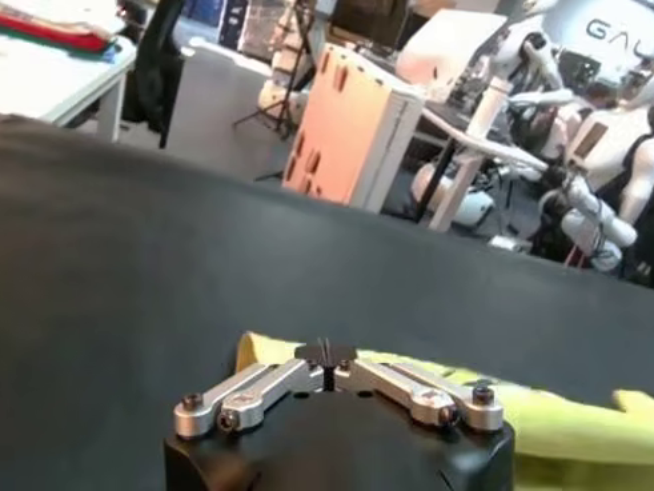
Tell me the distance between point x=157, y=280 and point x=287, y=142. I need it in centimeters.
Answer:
I get 312.6 cm.
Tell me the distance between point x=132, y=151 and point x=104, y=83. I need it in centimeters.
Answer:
I get 37.9 cm.
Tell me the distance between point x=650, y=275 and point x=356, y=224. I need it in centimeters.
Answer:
I get 326.7 cm.
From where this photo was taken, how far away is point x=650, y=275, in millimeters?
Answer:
3028 mm, roughly.
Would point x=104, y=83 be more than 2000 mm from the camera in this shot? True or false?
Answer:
false
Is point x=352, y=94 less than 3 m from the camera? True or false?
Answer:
true
